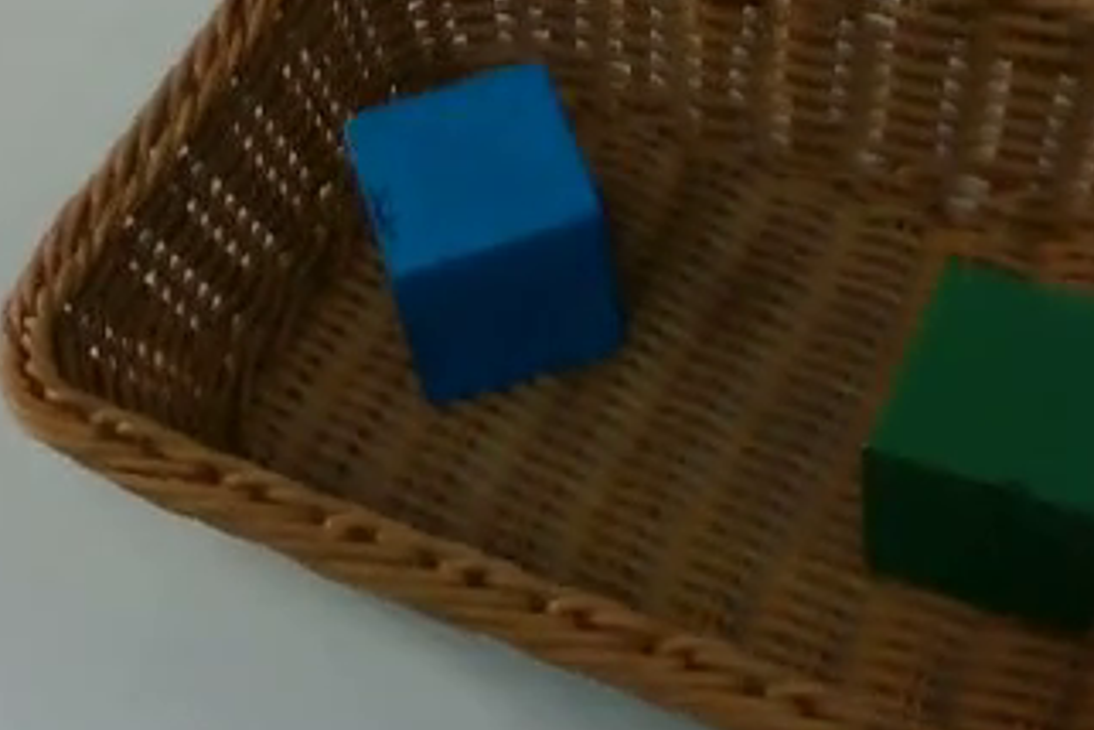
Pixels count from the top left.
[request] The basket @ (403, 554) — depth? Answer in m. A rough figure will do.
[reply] 0.41 m.
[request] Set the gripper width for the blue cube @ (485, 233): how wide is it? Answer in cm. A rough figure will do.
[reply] 5 cm.
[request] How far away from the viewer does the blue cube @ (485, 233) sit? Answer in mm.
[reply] 453 mm.
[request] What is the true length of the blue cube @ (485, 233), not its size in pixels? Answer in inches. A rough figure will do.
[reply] 3 in.
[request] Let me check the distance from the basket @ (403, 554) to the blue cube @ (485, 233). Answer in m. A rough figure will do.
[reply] 0.08 m.
